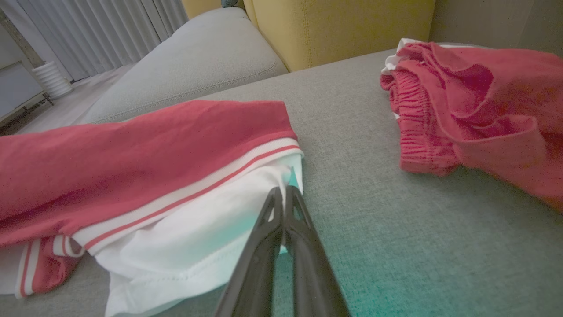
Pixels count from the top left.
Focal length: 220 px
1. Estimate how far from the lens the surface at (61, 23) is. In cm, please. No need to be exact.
Roughly 264 cm from the viewpoint.
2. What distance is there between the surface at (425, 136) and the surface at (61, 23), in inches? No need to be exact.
Close to 171 in.
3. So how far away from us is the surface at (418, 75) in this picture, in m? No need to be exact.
Roughly 0.13 m.
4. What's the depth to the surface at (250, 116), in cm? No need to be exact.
Its depth is about 16 cm.
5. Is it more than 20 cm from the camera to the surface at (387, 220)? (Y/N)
N
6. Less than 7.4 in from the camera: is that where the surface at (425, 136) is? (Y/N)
Y
